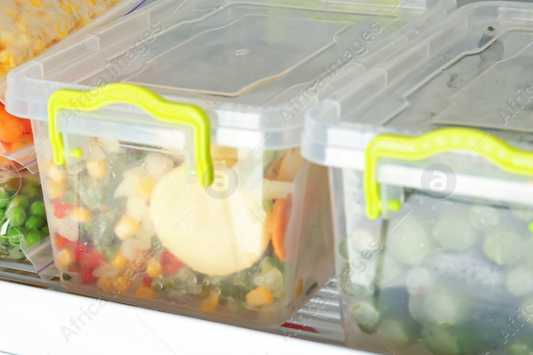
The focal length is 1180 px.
<question>If you measured the green plastic handle at pixel (x=142, y=102) with a tape, what would you get along its longest side? No need to be exact. Tell me briefly.</question>
<answer>9 cm or so.</answer>
